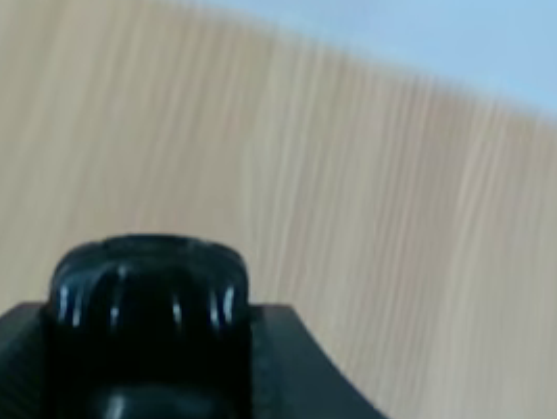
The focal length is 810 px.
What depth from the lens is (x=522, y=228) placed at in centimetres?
31.4

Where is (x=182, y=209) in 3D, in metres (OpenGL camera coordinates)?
(-0.034, 0.001, -0.290)

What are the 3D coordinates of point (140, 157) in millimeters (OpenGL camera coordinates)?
(-50, 19, -292)

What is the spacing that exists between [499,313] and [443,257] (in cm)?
2.8

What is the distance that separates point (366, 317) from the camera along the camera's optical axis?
294 mm

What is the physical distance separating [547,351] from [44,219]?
186mm

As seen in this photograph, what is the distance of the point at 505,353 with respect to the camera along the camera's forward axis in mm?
301

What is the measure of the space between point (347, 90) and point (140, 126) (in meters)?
0.08

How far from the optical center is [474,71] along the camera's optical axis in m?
0.31

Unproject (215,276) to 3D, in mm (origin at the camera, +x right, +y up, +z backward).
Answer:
(-8, -9, -108)

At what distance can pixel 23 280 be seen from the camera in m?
0.27

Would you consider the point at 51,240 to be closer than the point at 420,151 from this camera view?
Yes

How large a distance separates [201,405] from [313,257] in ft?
0.63

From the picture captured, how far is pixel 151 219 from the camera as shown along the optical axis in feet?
0.94

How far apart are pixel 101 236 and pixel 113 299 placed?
0.593 ft

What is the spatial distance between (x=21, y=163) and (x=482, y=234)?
0.564ft

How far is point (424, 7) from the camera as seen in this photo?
0.897 feet

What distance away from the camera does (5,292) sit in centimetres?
27.2

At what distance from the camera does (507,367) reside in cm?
30.0
